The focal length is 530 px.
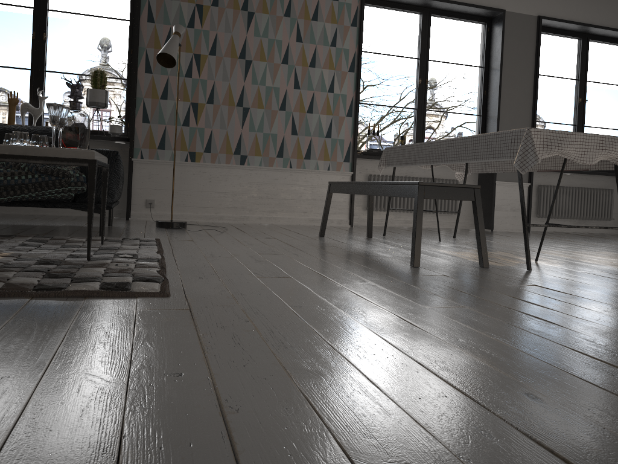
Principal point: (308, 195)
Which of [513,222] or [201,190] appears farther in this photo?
[513,222]

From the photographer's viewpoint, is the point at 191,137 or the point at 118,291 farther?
the point at 191,137

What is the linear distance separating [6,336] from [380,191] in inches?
95.8

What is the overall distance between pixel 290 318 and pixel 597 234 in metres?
6.36

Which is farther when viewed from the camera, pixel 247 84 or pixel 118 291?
pixel 247 84

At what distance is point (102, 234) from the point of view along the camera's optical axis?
3020 millimetres

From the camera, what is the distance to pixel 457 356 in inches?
50.4

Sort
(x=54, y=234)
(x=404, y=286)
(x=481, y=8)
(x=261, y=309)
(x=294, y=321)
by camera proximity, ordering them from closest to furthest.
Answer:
(x=294, y=321) → (x=261, y=309) → (x=404, y=286) → (x=54, y=234) → (x=481, y=8)

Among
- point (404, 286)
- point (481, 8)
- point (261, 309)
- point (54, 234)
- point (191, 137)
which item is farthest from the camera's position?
point (481, 8)

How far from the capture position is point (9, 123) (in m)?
4.94

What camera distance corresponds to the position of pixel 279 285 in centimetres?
211

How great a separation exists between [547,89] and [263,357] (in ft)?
156

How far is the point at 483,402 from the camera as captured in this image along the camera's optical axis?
101cm

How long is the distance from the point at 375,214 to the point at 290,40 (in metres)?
2.19

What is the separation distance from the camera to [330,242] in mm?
3963

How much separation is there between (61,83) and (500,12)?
32.6m

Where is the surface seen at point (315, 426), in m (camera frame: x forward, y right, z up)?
(0.86, 0.01, -0.37)

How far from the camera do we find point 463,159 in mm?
3513

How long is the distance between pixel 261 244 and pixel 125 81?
110ft

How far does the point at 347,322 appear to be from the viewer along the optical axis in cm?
157

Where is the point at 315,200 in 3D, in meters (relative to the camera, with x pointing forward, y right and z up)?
(5.73, 0.07, -0.06)

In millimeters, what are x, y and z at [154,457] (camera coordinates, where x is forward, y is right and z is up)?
(743, -215, -364)

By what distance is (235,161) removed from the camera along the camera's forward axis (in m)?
5.48
